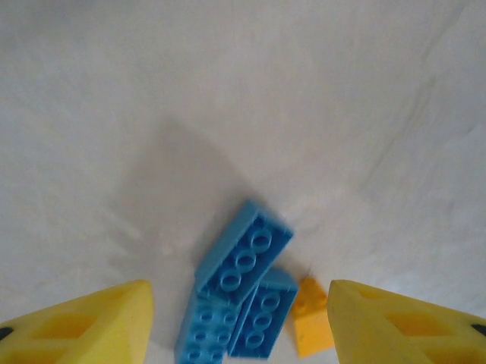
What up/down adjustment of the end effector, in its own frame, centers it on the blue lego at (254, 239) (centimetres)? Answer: Shift 4.0 centimetres down.
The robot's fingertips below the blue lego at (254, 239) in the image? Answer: Yes.
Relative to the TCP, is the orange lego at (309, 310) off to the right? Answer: Yes
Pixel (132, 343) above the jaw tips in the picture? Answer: No.
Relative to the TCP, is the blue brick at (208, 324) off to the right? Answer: No
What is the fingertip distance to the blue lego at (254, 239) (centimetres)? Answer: Distance is 9.2 centimetres.
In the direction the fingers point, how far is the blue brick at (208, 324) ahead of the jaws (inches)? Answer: Roughly 2.6 inches.
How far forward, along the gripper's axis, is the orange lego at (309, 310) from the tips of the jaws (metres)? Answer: 0.076 metres or so.
